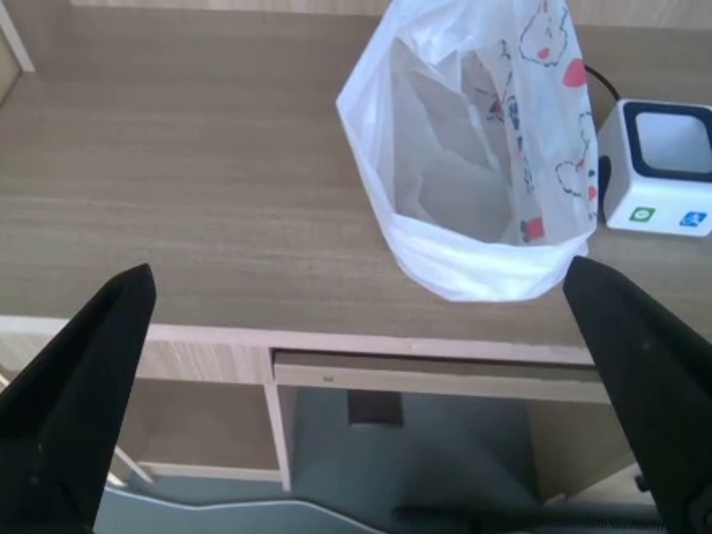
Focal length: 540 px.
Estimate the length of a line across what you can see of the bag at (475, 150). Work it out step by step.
Physical size ≈ 18.1 cm
Edge pixels: (352, 150), (596, 150)
Size in pixels = 596 − 352 = 244 px
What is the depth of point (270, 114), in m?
0.57
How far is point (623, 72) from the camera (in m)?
0.62
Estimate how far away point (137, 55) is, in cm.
62.8
